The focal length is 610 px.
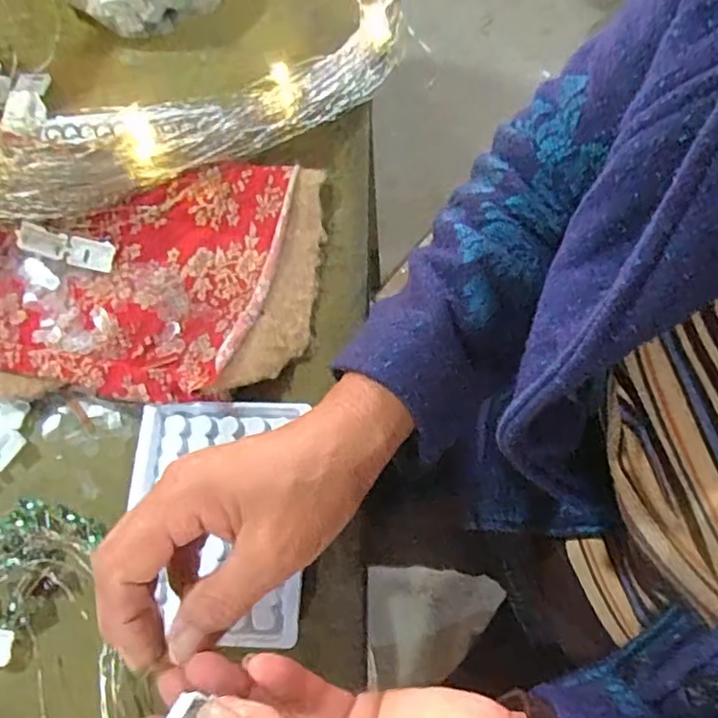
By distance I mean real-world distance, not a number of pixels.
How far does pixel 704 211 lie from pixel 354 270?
257 mm

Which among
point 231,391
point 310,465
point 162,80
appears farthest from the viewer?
point 162,80

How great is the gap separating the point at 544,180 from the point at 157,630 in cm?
27.6

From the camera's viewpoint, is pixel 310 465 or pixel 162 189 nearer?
pixel 310 465

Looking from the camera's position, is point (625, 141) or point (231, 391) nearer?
point (625, 141)

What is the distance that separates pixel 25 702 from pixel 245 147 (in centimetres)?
34.0

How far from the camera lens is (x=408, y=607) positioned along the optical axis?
98.3cm

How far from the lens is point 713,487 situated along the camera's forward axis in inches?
9.45

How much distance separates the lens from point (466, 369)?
286mm

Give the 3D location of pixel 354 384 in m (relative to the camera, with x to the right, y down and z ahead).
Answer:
(-0.001, 0.013, 0.281)

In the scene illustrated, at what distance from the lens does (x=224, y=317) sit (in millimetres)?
376

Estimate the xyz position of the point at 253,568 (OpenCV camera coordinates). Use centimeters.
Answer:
(-4.1, 8.5, 23.8)

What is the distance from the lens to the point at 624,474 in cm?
27.6

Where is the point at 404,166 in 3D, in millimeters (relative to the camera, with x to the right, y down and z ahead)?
(102, -405, 1348)

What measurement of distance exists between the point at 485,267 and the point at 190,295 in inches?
7.25

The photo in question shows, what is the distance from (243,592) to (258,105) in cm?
30.7

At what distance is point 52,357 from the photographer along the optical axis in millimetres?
368

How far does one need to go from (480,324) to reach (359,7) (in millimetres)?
283

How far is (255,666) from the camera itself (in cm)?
22.6

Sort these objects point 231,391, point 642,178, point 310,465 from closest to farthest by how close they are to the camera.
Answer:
point 642,178 → point 310,465 → point 231,391

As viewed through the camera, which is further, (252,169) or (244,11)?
(244,11)

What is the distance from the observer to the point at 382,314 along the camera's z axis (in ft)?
1.00

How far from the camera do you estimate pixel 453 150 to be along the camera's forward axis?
55.36 inches
